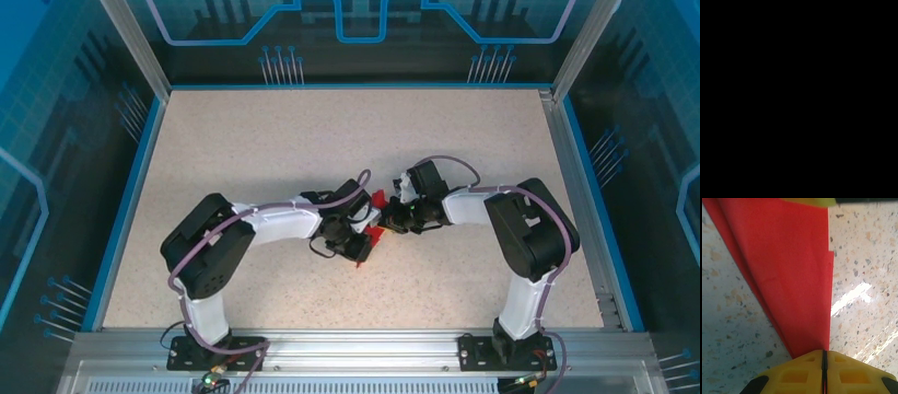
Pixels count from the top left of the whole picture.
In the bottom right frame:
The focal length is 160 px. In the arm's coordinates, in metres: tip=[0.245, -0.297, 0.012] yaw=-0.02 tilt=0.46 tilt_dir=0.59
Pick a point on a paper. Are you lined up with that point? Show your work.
Paper: at (789, 274)
Where the gripper would land: (823, 356)
Offset right in the image ~ -0.018 m
Offset up in the image ~ 0.049 m
Image right, in the arm's axes = (cos(yaw), sin(yaw)) = (cos(-0.02), sin(-0.02)) = (1.000, -0.020)
Image up, in the arm's axes = (-sin(yaw), cos(yaw)) = (0.020, 1.000)
Move = offset right * image right + offset up * image up = -0.018 * (1.000, -0.020) + 0.049 * (0.020, 1.000) = (-0.017, 0.049) m
Goal = tip + move = (0.245, -0.297) + (-0.017, 0.049) = (0.228, -0.248) m
Length of the move = sqrt((-0.017)**2 + 0.049**2) = 0.052 m
Lined up (within 0.02 m)? 0.052 >= 0.02, so no
